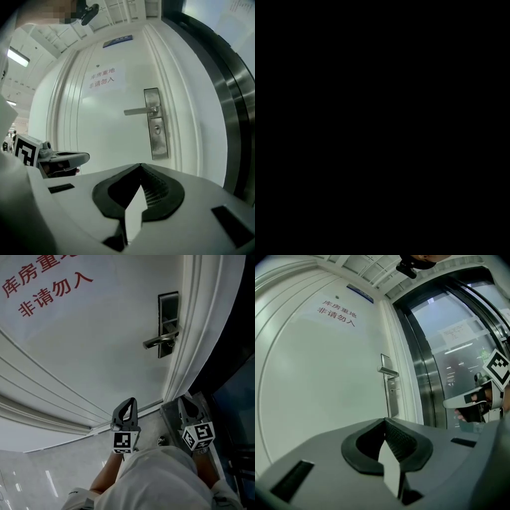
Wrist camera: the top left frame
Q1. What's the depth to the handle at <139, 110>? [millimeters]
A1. Roughly 271 mm.

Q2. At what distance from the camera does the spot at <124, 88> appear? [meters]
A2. Somewhere near 0.377 m.

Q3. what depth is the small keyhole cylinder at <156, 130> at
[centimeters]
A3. It's about 30.0 cm away.

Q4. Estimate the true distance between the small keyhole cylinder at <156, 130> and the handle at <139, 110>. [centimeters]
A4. My estimate is 11.2 cm.

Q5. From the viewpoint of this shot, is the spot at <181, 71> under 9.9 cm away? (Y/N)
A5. N

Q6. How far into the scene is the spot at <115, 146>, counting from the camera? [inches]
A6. About 14.1 in.

